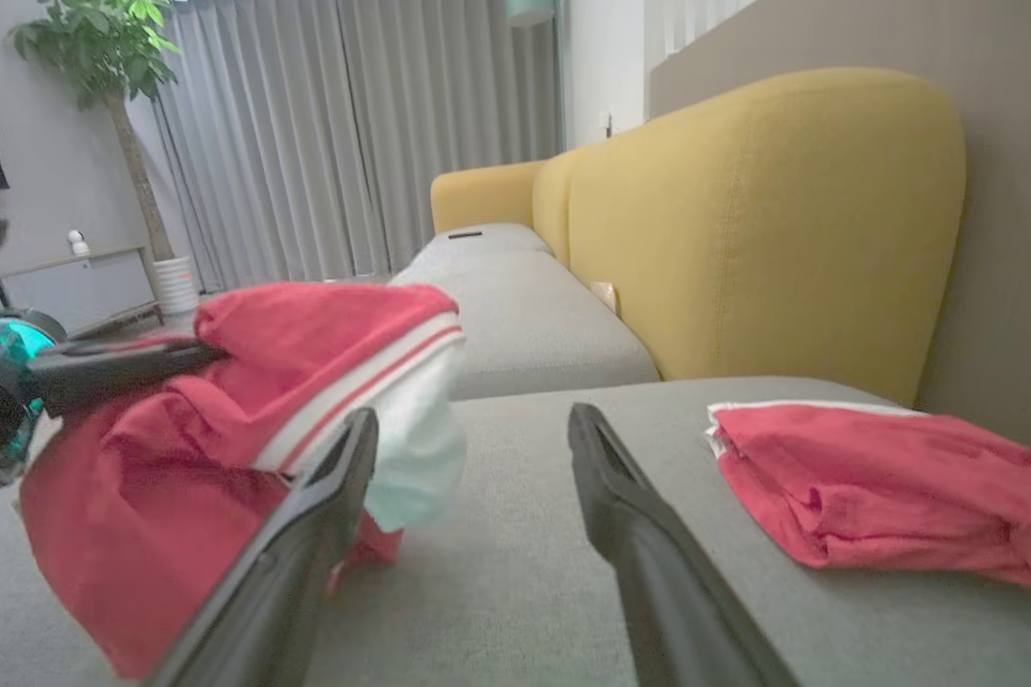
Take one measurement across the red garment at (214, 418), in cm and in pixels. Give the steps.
Real size ~ 17.3 cm
Edge pixels: (60, 600), (328, 285)
Apparent size = sqrt((328 - 60)**2 + (600 - 285)**2) = 414 px
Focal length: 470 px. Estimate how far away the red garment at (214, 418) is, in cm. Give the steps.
Depth = focal length * real size / apparent size = 470 * 17.3 / 414 = 19.6 cm
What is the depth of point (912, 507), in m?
0.237
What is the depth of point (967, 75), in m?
0.493
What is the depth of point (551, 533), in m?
0.295
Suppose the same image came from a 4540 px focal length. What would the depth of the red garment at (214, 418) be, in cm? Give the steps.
Depth = focal length * real size / apparent size = 4540 * 17.3 / 414 = 189.7 cm
